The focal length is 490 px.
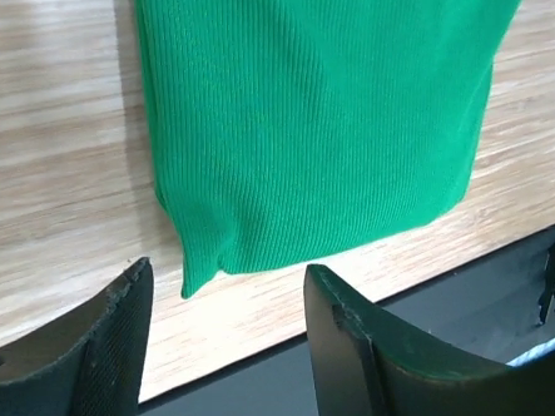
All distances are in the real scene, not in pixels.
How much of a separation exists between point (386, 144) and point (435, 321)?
14.6 cm

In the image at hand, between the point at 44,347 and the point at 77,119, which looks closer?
the point at 44,347

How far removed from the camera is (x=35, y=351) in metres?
0.079

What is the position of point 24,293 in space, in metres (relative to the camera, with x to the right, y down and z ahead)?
(-0.087, 0.029, 0.162)

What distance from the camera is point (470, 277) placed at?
0.304 m

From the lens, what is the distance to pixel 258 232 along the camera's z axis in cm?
18.4

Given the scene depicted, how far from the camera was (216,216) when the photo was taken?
0.576ft

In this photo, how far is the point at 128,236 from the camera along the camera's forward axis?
175 millimetres

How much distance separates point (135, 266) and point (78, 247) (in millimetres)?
40

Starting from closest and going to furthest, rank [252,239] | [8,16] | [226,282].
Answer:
[8,16] < [252,239] < [226,282]

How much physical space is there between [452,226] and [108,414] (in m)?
0.229

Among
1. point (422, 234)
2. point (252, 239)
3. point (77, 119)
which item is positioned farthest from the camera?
point (422, 234)

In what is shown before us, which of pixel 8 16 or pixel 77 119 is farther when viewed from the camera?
pixel 77 119

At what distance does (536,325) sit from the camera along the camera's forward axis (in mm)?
377

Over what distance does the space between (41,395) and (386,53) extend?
170 millimetres

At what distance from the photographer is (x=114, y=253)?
0.175 meters

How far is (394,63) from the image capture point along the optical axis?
0.194 meters

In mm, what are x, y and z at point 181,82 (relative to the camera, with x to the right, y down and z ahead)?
(-30, -39, 152)

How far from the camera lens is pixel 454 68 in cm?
21.3

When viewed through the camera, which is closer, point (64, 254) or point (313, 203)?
point (64, 254)

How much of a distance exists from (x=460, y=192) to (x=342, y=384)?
16.9cm

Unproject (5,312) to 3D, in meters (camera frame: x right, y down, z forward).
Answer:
(-0.093, 0.036, 0.161)
